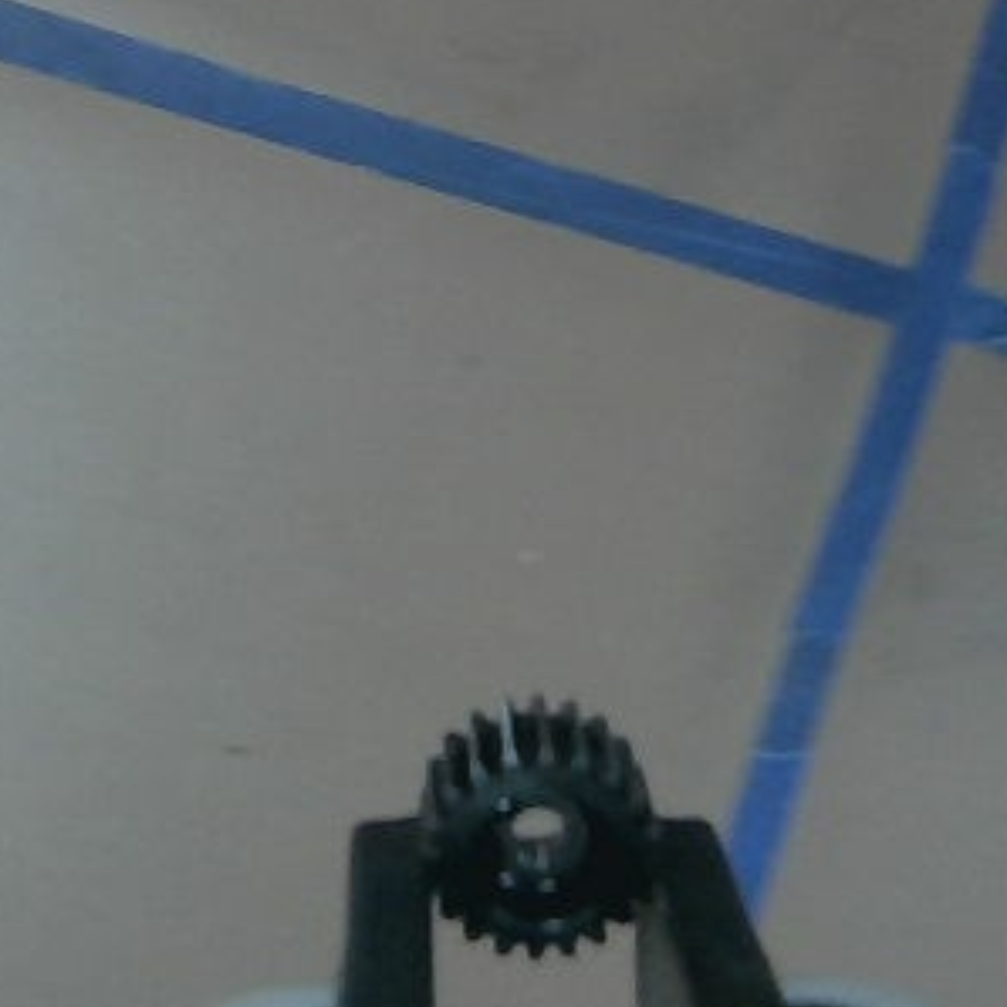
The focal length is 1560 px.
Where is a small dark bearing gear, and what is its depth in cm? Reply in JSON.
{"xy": [532, 778], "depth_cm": 14.1}
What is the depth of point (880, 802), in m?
0.284
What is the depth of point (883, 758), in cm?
28.2
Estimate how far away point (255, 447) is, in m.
0.270
